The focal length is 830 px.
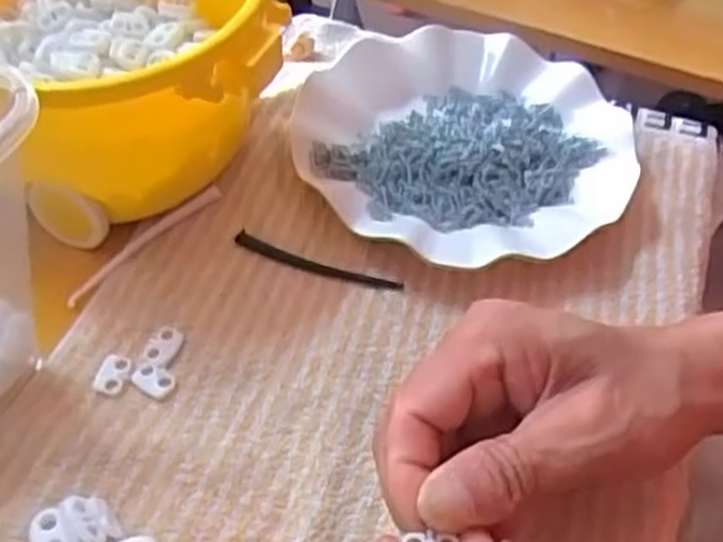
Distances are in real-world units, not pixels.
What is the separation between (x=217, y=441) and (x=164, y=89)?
5.76 inches

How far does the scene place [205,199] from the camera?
42.8 centimetres

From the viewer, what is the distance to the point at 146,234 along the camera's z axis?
41.1 cm

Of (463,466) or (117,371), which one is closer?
(463,466)

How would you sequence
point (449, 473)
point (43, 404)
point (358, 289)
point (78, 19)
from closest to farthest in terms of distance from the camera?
point (449, 473), point (43, 404), point (358, 289), point (78, 19)

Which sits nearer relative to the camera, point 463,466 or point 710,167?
point 463,466

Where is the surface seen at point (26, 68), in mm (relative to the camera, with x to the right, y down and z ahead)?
(-176, -106, 426)

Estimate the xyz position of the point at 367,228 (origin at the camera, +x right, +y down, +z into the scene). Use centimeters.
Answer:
(0.3, -2.1, 40.6)

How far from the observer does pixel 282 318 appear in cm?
38.7

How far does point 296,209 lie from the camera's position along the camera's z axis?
0.427m

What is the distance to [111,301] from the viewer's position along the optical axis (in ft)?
1.263

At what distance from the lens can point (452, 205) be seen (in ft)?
1.388

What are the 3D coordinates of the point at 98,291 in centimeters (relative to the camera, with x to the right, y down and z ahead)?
(-12.2, 0.9, 38.7)

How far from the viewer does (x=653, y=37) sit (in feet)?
1.884

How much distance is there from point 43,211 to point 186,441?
13.6 cm

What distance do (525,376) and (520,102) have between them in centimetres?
24.3

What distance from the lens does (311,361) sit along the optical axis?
37.1 cm

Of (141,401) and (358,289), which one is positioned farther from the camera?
(358,289)

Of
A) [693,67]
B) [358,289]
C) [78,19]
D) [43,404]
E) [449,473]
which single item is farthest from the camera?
[693,67]

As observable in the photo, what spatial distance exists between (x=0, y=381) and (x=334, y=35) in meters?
0.315

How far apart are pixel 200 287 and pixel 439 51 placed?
0.225 metres

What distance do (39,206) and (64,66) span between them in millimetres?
78

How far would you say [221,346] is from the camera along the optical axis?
37.0 cm
